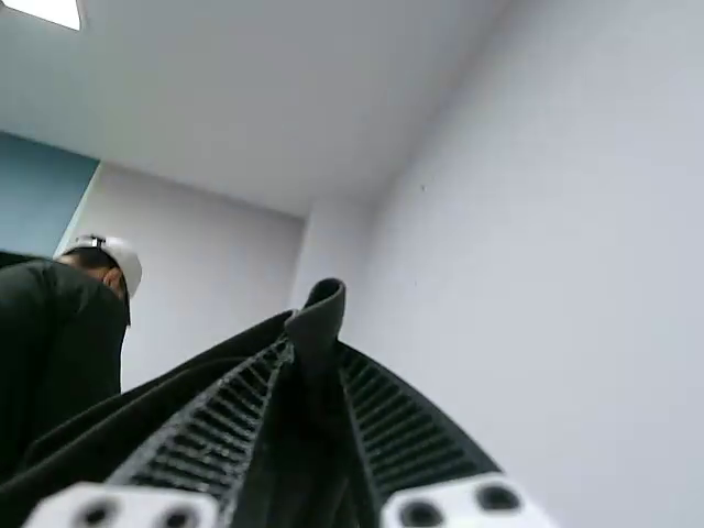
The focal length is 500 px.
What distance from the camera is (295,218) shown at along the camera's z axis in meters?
1.830

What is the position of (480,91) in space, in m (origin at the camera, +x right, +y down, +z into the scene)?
(0.290, -0.357, 1.084)

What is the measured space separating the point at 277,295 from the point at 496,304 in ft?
3.335

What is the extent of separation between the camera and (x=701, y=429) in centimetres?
39.6

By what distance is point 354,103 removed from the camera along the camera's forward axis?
134.7 centimetres

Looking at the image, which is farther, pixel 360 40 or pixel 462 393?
pixel 360 40

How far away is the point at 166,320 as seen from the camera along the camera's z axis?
5.037ft

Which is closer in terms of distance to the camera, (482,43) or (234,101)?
(482,43)

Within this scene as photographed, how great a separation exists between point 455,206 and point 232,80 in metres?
0.727

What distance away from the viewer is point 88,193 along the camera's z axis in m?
1.681

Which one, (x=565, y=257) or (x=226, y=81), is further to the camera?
(x=226, y=81)

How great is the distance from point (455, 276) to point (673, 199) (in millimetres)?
445

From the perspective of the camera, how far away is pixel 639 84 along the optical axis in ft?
1.962

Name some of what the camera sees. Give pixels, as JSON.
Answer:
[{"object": "shirt", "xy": [314, 331]}]

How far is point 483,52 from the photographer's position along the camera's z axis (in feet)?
3.730

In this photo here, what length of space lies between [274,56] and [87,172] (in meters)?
0.857

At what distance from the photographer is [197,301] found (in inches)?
62.52

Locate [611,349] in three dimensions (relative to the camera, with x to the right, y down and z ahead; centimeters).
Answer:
(27.3, 9.5, 51.6)
